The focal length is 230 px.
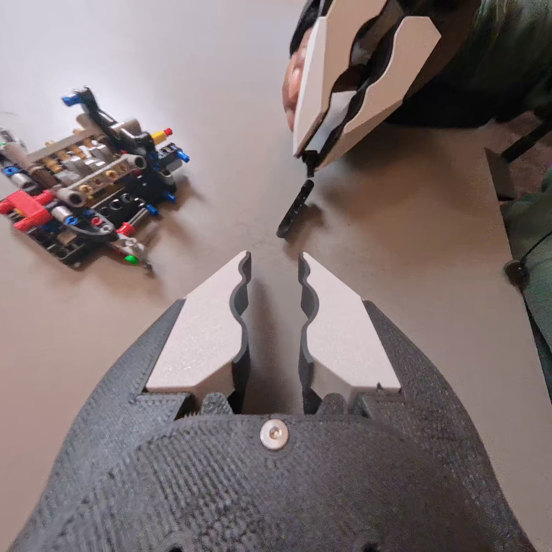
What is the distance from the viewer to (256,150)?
0.207 metres

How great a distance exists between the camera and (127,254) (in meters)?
0.137

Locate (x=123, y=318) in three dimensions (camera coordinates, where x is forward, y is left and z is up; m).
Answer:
(0.138, 0.091, -0.026)

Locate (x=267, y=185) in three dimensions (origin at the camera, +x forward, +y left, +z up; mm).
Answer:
(194, 7, 76)

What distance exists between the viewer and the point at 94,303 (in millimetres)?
138

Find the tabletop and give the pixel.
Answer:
(388,268)

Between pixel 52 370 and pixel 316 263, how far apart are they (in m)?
0.150

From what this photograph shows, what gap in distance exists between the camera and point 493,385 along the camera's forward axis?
0.165m

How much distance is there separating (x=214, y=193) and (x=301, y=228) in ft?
0.244

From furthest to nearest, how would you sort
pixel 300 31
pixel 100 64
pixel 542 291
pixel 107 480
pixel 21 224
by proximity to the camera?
pixel 100 64, pixel 542 291, pixel 300 31, pixel 21 224, pixel 107 480

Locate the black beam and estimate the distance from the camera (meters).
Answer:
(294, 209), 0.171 meters

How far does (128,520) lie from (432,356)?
18.6 cm

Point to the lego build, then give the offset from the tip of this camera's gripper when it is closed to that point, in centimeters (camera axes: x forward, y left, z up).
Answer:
(89, 185), offset (-2.2, 10.5, 3.7)

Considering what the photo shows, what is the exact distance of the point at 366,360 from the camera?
7.1 cm

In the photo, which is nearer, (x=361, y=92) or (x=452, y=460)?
(x=452, y=460)

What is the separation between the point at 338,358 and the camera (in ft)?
0.234

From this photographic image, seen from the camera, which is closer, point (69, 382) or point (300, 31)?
point (69, 382)

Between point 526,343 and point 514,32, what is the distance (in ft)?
0.939

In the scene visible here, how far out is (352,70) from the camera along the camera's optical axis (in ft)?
0.592

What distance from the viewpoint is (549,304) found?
0.179 m
